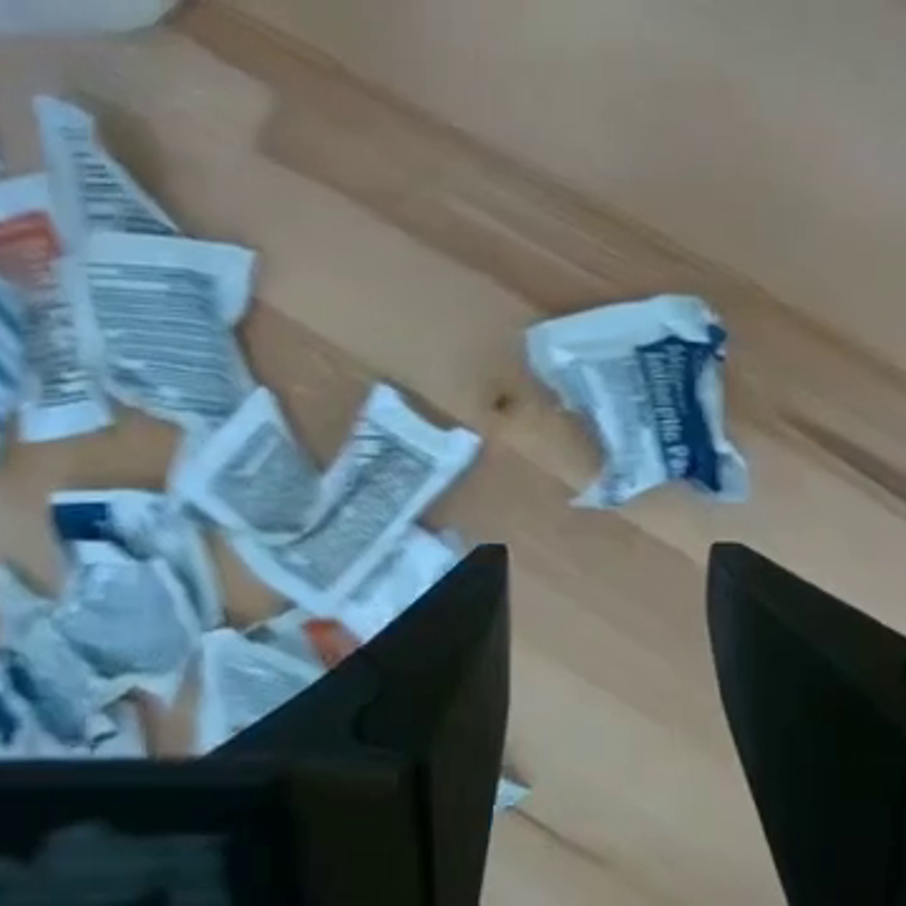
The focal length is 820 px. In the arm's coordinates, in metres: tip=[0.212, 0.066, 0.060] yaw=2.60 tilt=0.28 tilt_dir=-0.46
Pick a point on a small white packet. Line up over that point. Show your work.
Small white packet: pixel (630, 356)
Spot straight below the gripper: (693, 420)
Gap right in the image ~ -0.014 m
Gap up in the image ~ 0.012 m
Image right, in the arm's axes = (cos(yaw), sin(yaw)) = (cos(2.60), sin(2.60)) = (-0.857, 0.516)
Image up, in the arm's axes = (-sin(yaw), cos(yaw)) = (-0.516, -0.857)
Move = gap right * image right + gap up * image up = -0.014 * (-0.857, 0.516) + 0.012 * (-0.516, -0.857) = (0.006, -0.018) m
Goal = tip + move = (0.212, 0.066) + (0.006, -0.018) = (0.218, 0.048) m
Distance to move = sqrt(0.006**2 + (-0.018)**2) = 0.019 m
Already lined up (within 0.02 m)? 0.019 < 0.02, so yes
